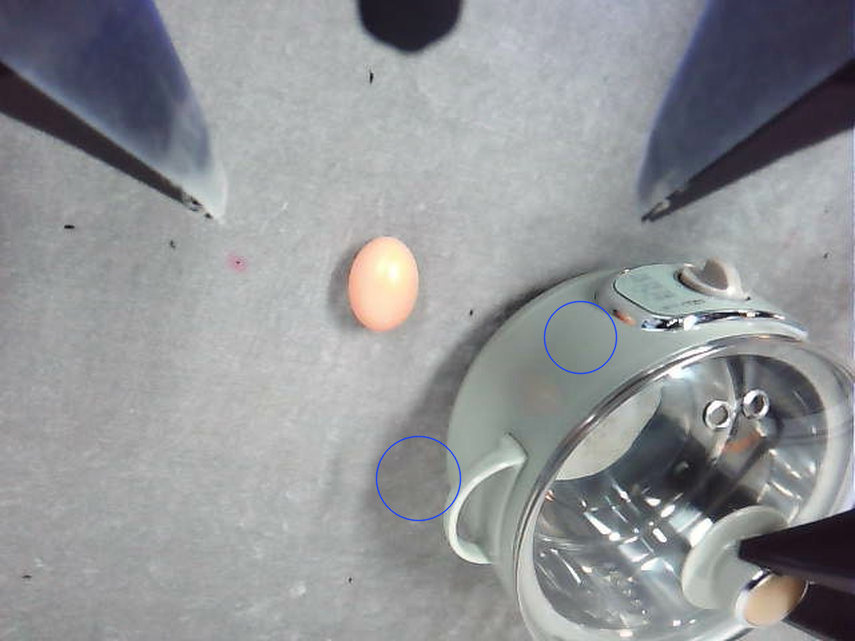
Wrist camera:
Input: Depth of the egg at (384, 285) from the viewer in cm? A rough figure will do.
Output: 35
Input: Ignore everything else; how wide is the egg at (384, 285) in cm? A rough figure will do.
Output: 4
